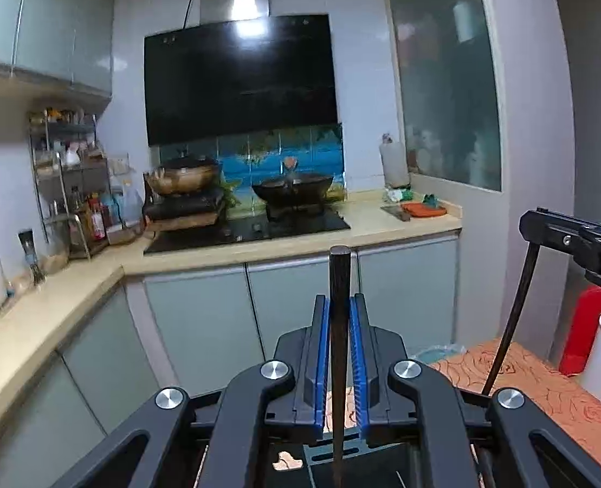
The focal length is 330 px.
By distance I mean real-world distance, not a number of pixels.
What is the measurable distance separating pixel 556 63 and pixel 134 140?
176.5 centimetres

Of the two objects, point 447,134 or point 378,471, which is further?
point 447,134

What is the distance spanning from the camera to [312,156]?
60.86 inches

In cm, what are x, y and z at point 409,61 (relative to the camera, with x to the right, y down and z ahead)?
(47.8, -82.4, 129.0)

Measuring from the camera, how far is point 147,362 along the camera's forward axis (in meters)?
1.12

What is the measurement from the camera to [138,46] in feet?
4.27

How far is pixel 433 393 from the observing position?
0.227 ft

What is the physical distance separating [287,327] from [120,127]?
123.3 centimetres

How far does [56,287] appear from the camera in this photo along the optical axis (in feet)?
2.78

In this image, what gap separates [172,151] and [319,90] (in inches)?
29.02

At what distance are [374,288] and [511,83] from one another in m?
0.80

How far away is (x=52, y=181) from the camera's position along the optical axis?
1062 mm

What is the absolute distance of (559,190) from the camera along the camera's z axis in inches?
31.69

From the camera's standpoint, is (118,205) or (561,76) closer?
(561,76)

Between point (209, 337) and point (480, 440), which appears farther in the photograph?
point (209, 337)

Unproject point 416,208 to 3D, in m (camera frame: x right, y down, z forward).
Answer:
(0.439, -0.134, 1.211)

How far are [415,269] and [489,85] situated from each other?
2.203ft

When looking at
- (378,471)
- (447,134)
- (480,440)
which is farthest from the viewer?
(447,134)

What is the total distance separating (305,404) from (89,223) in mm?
1428

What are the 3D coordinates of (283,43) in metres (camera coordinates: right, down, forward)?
(-0.095, -0.869, 1.268)

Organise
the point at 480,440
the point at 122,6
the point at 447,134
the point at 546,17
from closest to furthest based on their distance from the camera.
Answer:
the point at 480,440 → the point at 546,17 → the point at 447,134 → the point at 122,6

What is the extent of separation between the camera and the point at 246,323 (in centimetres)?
113.0

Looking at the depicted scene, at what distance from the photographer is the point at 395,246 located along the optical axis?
1101mm
